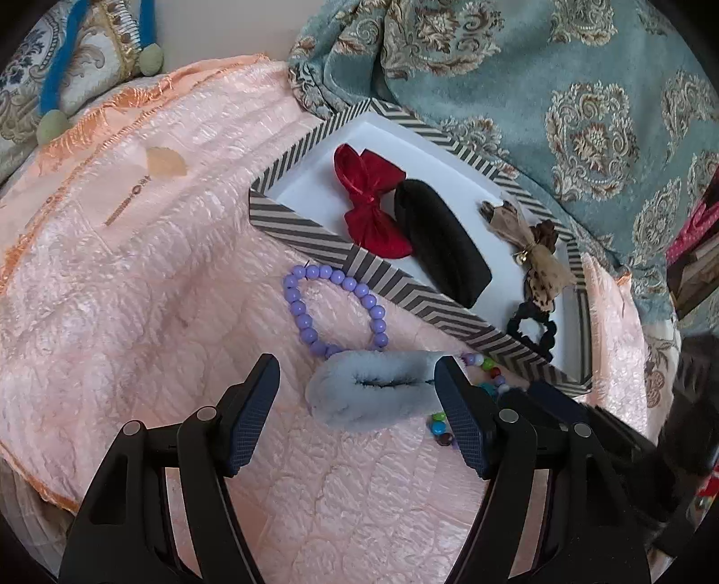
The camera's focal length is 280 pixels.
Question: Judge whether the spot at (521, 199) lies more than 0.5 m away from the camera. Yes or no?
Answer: No.

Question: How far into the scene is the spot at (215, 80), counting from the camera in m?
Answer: 0.261 m.

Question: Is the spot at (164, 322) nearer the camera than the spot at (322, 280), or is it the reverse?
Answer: The spot at (164, 322).

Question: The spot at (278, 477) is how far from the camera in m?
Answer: 0.118 m.

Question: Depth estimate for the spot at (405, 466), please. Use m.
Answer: 0.140 m.

